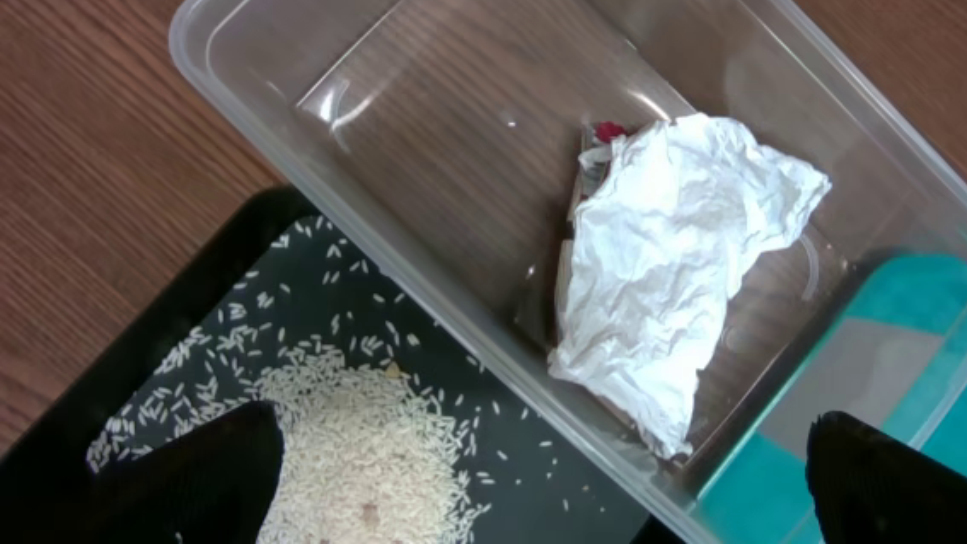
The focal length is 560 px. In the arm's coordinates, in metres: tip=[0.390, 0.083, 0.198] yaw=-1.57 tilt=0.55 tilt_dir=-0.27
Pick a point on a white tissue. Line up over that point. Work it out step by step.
White tissue: at (703, 202)
Going straight down, the gripper lands at: (495, 349)
Gap right in the image ≈ 0.106 m
Gap up in the image ≈ 0.064 m
Image right, in the arm's axes = (cos(yaw), sin(yaw)) = (cos(-1.57), sin(-1.57)) = (0.001, -1.000)
Image up, in the arm's axes = (-sin(yaw), cos(yaw)) = (1.000, 0.001)
Move = gap right × image right + gap up × image up = 0.106 × (0.001, -1.000) + 0.064 × (1.000, 0.001) = (0.064, -0.106) m
Target = tip + move = (0.390, 0.083) + (0.064, -0.106) = (0.454, -0.023) m
Length of the move = √(0.064² + (-0.106)²) = 0.124 m
Lined up to begin with (within 0.02 m)? 0.124 ≥ 0.02, so no
